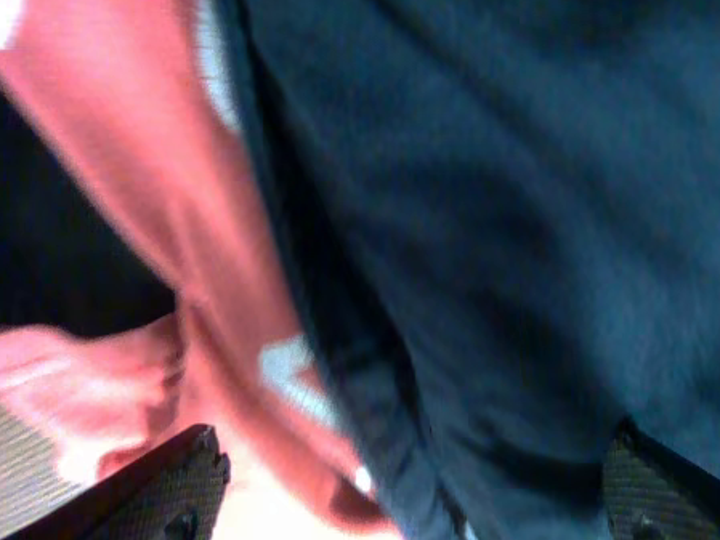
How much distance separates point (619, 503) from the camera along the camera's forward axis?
8.6 centimetres

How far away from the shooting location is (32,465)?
0.171 meters

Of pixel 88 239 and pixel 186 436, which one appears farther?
pixel 88 239

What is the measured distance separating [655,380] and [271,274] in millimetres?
74

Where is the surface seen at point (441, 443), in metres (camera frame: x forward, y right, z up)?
(0.110, 0.017, -0.037)

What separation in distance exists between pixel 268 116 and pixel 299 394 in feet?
0.168

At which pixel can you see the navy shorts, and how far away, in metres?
[594,185], 0.082 metres

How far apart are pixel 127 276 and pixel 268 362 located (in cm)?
4.2

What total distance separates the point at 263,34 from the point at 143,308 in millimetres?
68

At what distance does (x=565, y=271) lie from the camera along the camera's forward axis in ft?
0.288

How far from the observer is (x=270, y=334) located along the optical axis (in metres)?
0.097

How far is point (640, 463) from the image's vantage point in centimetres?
7.7

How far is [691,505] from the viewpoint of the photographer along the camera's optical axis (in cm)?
6.3

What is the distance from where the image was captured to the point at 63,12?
8.4 centimetres

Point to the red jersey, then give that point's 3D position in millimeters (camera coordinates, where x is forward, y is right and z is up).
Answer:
(97, 153), at (91, -44, 20)

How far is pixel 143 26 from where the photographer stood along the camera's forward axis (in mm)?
82

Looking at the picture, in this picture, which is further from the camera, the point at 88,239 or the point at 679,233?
the point at 88,239

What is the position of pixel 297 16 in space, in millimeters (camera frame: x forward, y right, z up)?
(80, -9, 39)
